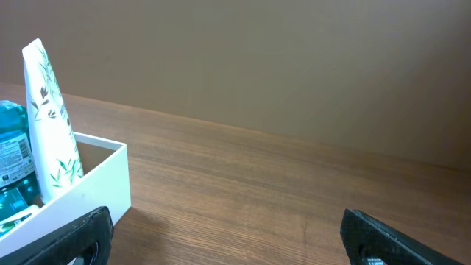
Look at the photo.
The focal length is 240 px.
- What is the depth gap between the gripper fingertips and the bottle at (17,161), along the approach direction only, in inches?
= 6.9
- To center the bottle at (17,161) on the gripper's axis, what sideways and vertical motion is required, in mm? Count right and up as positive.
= (-266, -82)
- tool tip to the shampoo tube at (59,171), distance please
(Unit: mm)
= 257
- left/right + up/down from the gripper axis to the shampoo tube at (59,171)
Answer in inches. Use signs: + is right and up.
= (-7.7, -3.1)
